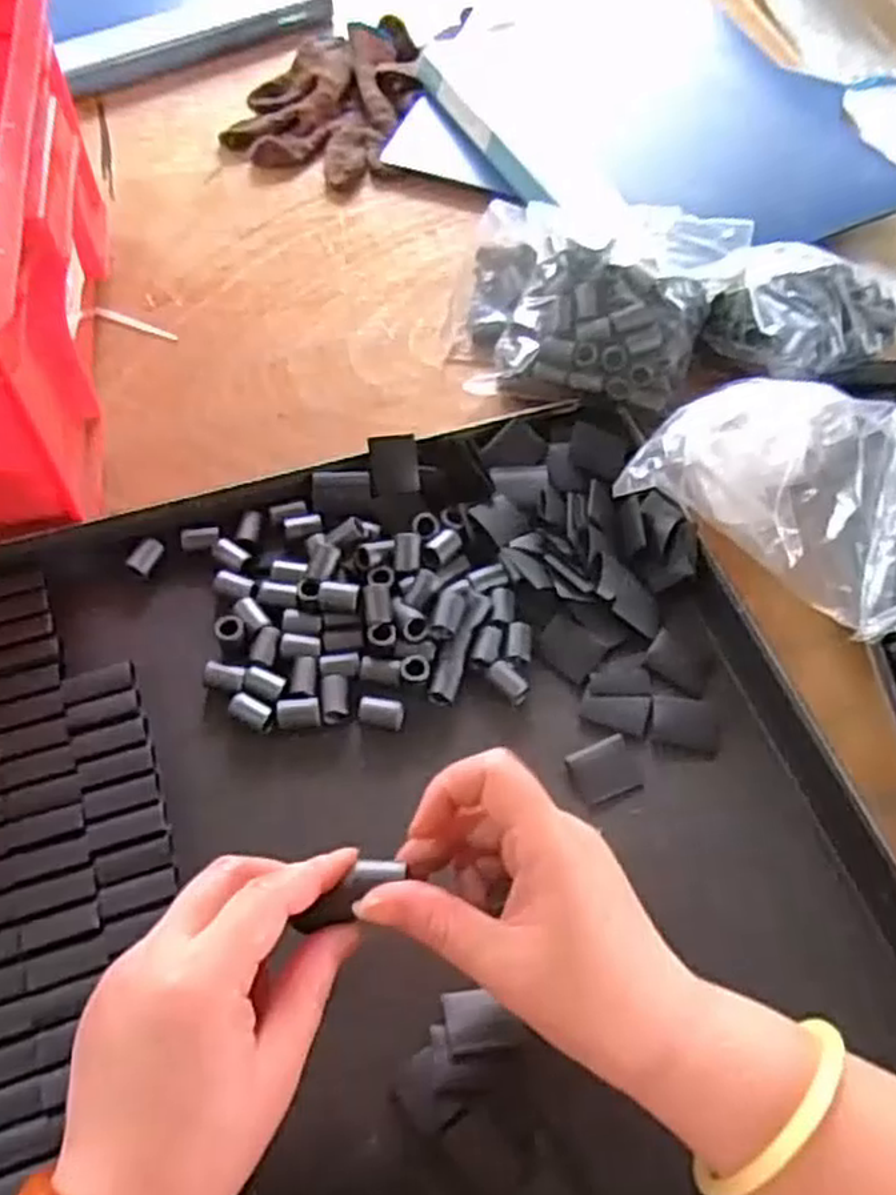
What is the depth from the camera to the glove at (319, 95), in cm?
70.3
